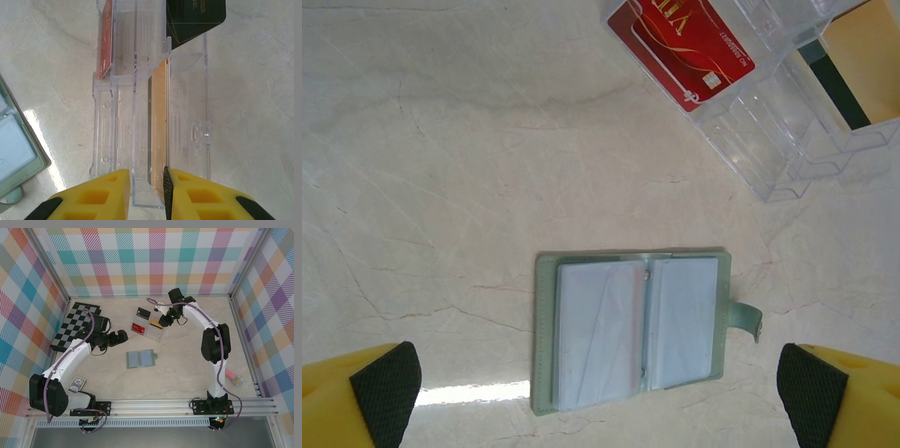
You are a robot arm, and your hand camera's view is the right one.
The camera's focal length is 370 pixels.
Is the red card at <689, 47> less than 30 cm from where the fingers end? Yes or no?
yes
